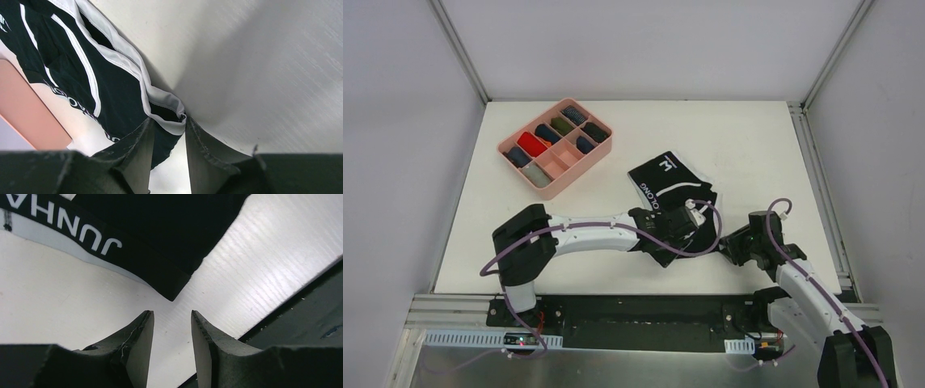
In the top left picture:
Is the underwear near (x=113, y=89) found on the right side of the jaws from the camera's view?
no

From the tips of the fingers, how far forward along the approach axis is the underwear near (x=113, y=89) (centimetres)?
3.8 centimetres forward.

